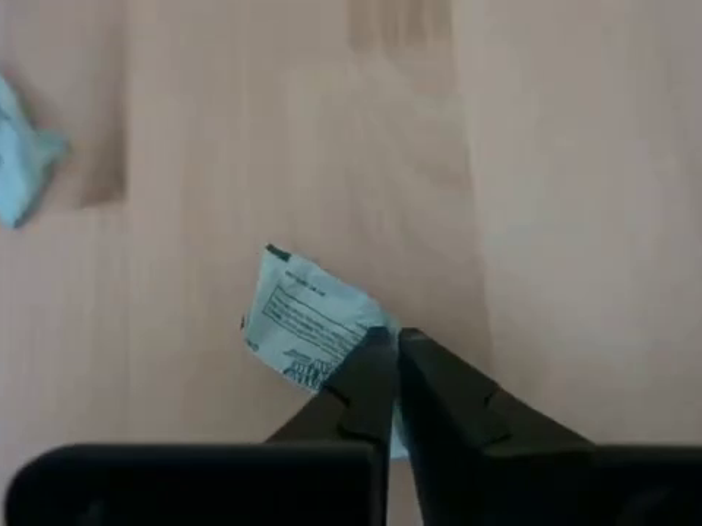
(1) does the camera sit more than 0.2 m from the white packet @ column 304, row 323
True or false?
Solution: False
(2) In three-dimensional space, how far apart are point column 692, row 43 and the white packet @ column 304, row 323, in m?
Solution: 0.116 m
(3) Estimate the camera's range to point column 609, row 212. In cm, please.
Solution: 11.3 cm
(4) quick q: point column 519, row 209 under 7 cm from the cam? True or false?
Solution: False
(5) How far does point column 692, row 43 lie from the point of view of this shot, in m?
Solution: 0.114 m
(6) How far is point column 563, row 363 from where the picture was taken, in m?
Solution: 0.110 m
